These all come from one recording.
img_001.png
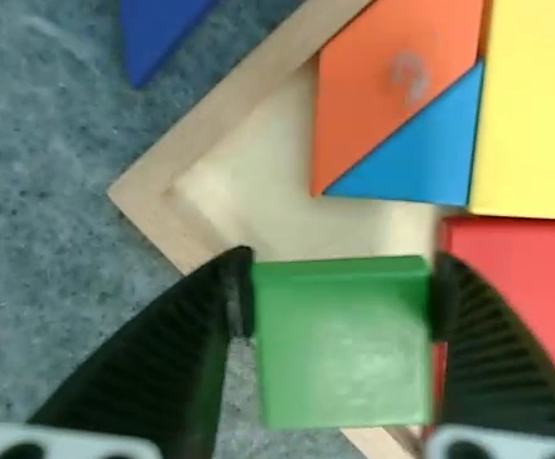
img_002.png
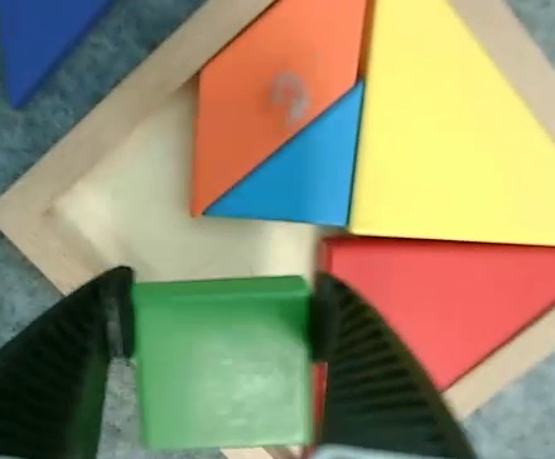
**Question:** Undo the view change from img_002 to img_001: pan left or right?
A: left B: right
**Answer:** B

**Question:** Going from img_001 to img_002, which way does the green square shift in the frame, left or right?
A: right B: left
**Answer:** B

